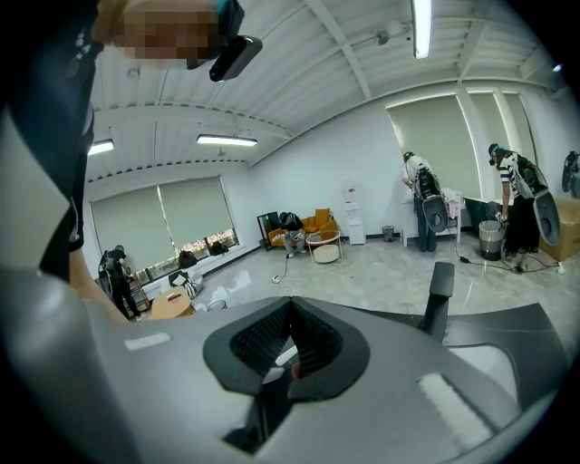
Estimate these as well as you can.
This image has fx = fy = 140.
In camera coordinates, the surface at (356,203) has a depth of 2310 millimeters.
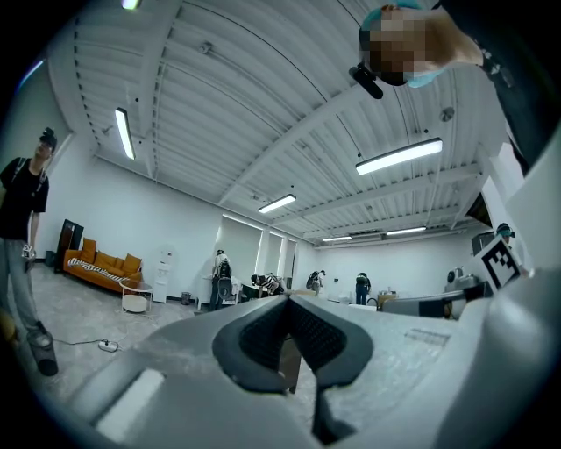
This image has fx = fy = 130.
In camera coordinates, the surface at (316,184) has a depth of 2405 millimeters.
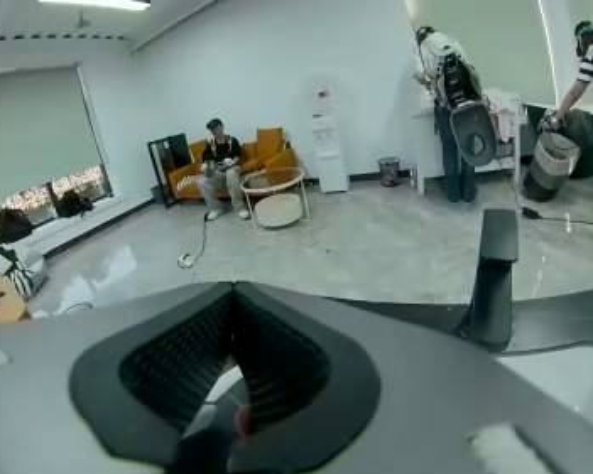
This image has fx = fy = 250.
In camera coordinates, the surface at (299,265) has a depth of 1805 millimeters.
